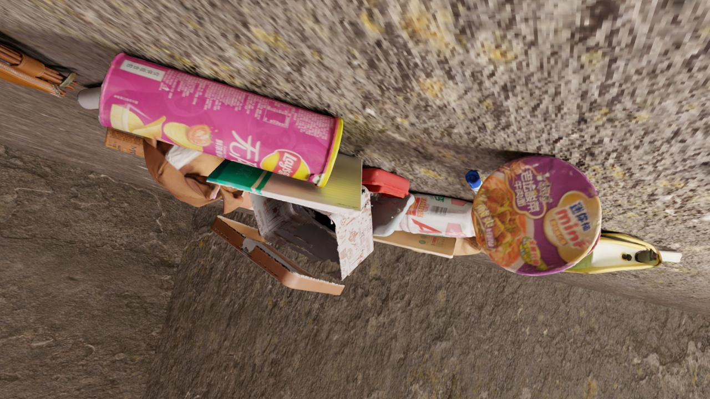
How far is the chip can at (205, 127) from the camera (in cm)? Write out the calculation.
Opposite edges: (101, 86), (336, 157)
Real size across the view ≈ 23.2 cm
Size in pixels = sqrt((336 - 101)^2 + (157 - 86)^2) = 245 px
Focal length ≈ 510 px
Depth = focal length * real size / size in pixels = 510 * 23.2 / 245 = 48.3 cm
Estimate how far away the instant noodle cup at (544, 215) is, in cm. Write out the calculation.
Opposite edges: (471, 215), (601, 215)
Real size across the view ≈ 12.9 cm
Size in pixels = 601 - 471 = 130 px
Depth = focal length * real size / size in pixels = 510 * 12.9 / 130 = 50.6 cm
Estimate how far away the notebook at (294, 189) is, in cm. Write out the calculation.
Opposite edges: (208, 176), (363, 186)
Real size across the view ≈ 17.5 cm
Size in pixels = sqrt((363 - 208)^2 + (186 - 176)^2) = 155 px
Depth = focal length * real size / size in pixels = 510 * 17.5 / 155 = 57.6 cm
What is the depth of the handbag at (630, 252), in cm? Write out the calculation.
Opposite edges: (565, 270), (680, 259)
Real size across the view ≈ 18.7 cm
Size in pixels = sqrt((680 - 565)^2 + (270 - 259)^2) = 116 px
Depth = focal length * real size / size in pixels = 510 * 18.7 / 116 = 82.2 cm
